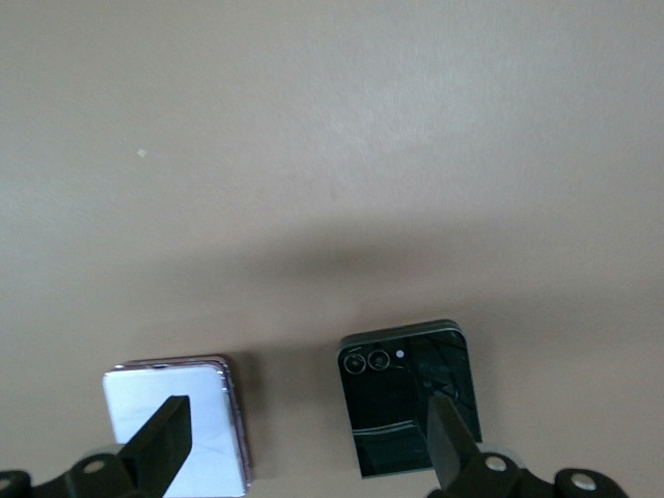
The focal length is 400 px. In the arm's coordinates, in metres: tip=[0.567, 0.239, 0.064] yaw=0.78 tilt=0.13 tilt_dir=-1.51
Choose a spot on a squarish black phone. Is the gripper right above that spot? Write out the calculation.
Squarish black phone: pixel (411, 399)
Where the gripper would land: (328, 338)
Gap right in the picture: about 0.047 m
Gap up in the picture: about -0.029 m
Picture right, in the arm's axes = (cos(yaw), sin(yaw)) = (cos(0.78), sin(0.78)) = (0.711, 0.703)
Picture up, in the arm's axes = (-sin(yaw), cos(yaw)) = (-0.703, 0.711)
Move = gap right * picture right + gap up * picture up = 0.047 * (0.711, 0.703) + (-0.029) * (-0.703, 0.711) = (0.054, 0.012) m
Target = tip + move = (0.567, 0.239) + (0.054, 0.012) = (0.621, 0.251) m
Distance to move = sqrt(0.054^2 + 0.012^2) = 0.055 m
Lined up (within 0.02 m)? 0.055 >= 0.02, so no
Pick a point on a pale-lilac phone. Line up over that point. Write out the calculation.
Pale-lilac phone: pixel (213, 425)
Where the gripper would land: (328, 338)
Gap right in the picture: about -0.065 m
Gap up in the picture: about -0.047 m
Picture right, in the arm's axes = (cos(yaw), sin(yaw)) = (cos(0.78), sin(0.78)) = (0.711, 0.703)
Picture up, in the arm's axes = (-sin(yaw), cos(yaw)) = (-0.703, 0.711)
Move = gap right * picture right + gap up * picture up = -0.065 * (0.711, 0.703) + (-0.047) * (-0.703, 0.711) = (-0.013, -0.079) m
Target = tip + move = (0.567, 0.239) + (-0.013, -0.079) = (0.554, 0.160) m
Distance to move = sqrt((-0.013)^2 + (-0.079)^2) = 0.080 m
Lined up before moving (within 0.02 m)? 0.080 >= 0.02, so no
